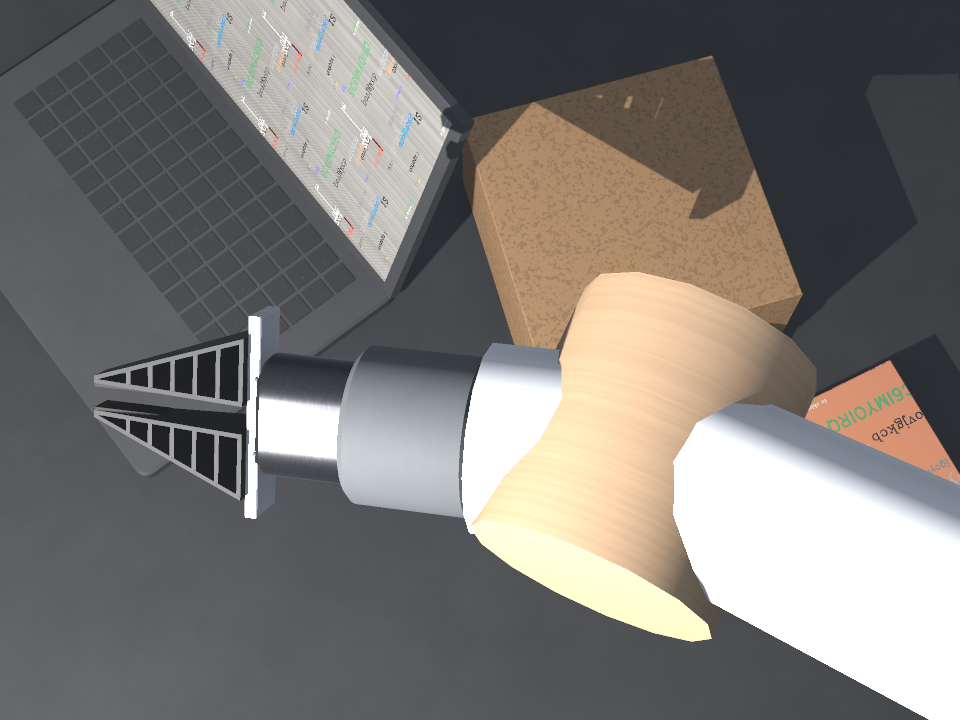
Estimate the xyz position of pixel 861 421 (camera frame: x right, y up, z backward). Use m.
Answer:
(0.251, -0.041, -1.059)

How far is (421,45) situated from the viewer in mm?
1192

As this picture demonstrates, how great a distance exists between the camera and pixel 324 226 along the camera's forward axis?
3.716ft

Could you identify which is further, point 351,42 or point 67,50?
point 67,50

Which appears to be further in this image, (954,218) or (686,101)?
(954,218)

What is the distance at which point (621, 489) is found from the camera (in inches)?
24.50

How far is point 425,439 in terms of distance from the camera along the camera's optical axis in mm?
666

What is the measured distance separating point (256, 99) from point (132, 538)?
31.6cm

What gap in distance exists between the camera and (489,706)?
1039 mm

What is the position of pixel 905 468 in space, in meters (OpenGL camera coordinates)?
(0.160, -0.041, -0.604)

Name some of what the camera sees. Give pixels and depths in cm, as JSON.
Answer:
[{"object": "box", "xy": [623, 198], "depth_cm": 104.7}]

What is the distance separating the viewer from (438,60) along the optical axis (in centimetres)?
118.8

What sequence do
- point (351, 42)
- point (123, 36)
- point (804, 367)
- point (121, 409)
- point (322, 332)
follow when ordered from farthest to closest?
1. point (123, 36)
2. point (322, 332)
3. point (351, 42)
4. point (121, 409)
5. point (804, 367)

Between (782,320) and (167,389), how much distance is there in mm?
494

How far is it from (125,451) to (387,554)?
0.190 m

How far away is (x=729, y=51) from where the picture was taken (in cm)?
119.0

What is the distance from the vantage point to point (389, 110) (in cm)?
101.1

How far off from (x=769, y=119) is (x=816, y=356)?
0.184 m
